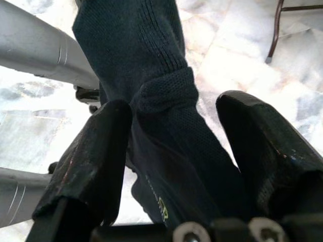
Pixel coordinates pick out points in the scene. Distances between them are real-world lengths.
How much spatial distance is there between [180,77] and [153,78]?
0.011m

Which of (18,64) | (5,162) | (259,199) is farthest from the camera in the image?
(5,162)

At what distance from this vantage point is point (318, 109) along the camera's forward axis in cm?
88.2

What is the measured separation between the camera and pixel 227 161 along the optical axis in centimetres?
7.5

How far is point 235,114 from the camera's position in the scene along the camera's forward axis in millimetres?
80

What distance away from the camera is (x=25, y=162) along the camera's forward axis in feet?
2.638

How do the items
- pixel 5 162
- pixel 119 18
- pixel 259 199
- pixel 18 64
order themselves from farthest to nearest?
pixel 5 162 → pixel 18 64 → pixel 119 18 → pixel 259 199

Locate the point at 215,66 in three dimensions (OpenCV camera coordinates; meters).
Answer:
(0.246, -0.234, 0.917)

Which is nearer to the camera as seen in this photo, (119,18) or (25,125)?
(119,18)

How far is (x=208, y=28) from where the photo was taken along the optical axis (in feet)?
3.154

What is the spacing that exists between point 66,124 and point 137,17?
33.58 inches

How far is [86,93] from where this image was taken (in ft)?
1.500

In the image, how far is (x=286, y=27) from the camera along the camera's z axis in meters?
0.966

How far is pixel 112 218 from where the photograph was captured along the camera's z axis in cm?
6.6

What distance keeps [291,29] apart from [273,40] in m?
0.173

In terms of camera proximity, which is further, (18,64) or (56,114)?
(56,114)

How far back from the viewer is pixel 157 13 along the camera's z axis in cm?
7.9

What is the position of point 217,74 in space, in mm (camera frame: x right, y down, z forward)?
(253, -193, 908)

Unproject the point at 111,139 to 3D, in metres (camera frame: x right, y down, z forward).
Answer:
(-0.016, 0.007, 0.064)

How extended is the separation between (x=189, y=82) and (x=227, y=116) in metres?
0.022

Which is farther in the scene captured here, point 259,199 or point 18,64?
point 18,64

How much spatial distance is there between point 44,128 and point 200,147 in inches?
35.69

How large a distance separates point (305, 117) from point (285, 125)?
1.000 m
